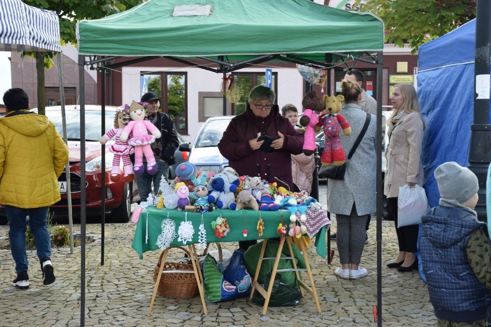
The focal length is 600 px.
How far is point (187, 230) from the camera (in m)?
4.672
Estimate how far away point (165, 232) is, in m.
4.676
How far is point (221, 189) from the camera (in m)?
4.766
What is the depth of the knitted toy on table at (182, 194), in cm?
471.5
